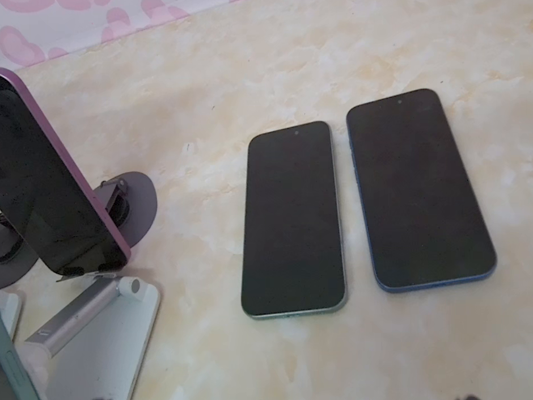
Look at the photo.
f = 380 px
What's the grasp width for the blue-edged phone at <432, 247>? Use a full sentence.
For the blue-edged phone at <432, 247>, the width is 71 mm.

